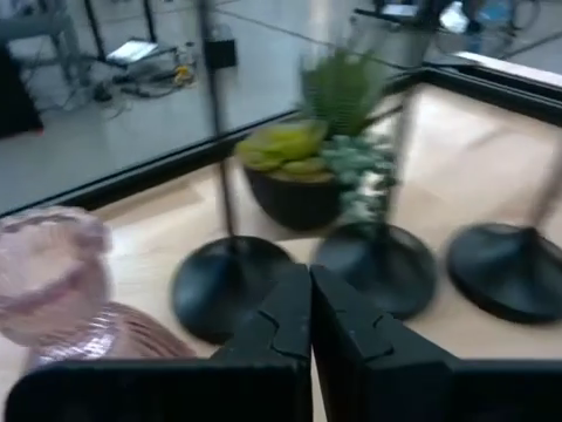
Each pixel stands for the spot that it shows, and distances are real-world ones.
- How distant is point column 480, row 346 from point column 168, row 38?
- 154.8 inches
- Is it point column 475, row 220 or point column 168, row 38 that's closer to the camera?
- point column 475, row 220
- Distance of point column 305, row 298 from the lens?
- 3.2 inches
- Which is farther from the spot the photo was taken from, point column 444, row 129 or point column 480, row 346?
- point column 444, row 129
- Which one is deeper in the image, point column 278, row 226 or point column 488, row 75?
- point column 488, row 75
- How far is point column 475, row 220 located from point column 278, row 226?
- 6.6 inches
